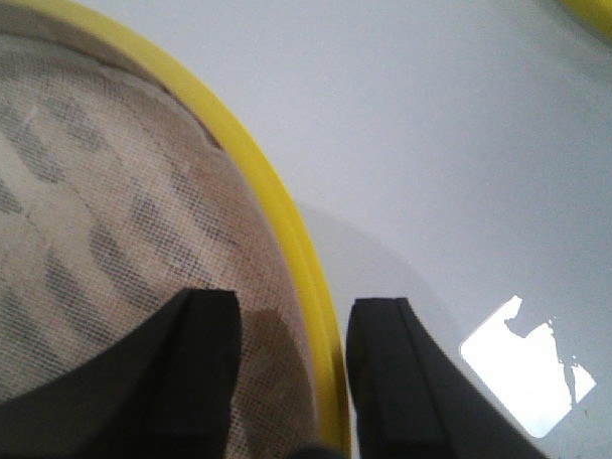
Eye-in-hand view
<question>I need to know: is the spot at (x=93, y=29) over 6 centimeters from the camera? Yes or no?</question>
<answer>Yes</answer>
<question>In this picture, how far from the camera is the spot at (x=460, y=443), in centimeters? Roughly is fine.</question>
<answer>7 centimeters</answer>
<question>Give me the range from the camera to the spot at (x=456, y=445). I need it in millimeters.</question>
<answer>70 millimeters</answer>
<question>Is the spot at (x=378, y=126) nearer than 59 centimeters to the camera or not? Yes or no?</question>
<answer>Yes</answer>
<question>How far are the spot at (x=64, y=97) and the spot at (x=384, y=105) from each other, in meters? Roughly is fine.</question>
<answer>0.15 meters</answer>
